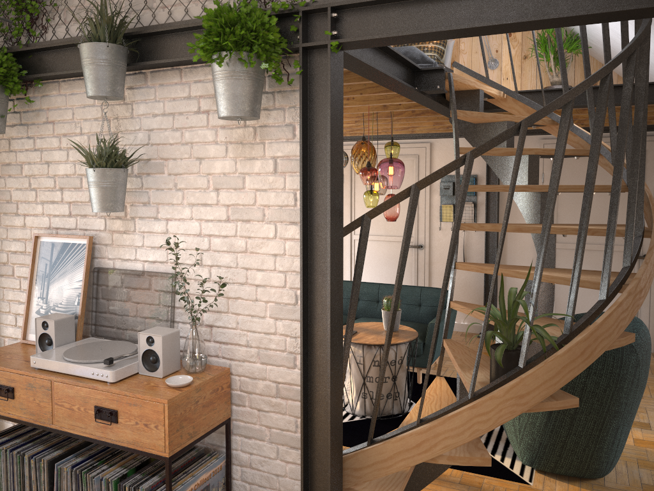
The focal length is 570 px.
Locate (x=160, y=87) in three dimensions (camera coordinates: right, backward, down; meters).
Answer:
(-0.79, -2.70, -0.64)

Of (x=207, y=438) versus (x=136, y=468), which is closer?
(x=136, y=468)

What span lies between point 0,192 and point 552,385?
304 cm

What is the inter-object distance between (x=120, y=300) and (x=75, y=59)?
4.06 feet

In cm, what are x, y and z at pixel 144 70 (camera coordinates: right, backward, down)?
(-88, -273, -73)

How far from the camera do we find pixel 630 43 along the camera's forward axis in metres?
2.56

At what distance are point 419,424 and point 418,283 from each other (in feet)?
15.4

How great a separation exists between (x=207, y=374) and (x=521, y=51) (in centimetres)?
543

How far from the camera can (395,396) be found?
14.2 ft

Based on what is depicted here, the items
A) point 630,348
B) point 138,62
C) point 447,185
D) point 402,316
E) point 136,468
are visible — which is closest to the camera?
point 136,468

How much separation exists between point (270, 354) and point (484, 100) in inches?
108

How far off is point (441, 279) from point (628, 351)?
375 cm

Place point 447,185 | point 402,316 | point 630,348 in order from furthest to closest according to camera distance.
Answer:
point 447,185 → point 402,316 → point 630,348

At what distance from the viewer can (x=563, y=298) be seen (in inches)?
252

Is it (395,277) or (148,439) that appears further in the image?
(395,277)

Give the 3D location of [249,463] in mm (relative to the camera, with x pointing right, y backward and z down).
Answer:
(-359, -2616, 1117)

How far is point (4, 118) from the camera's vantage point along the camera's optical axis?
2978 mm

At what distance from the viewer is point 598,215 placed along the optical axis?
20.4 ft

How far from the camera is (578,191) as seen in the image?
328 cm

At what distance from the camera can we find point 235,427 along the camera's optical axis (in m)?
2.63

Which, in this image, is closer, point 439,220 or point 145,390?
point 145,390

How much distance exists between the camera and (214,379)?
248cm

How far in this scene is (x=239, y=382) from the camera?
103 inches
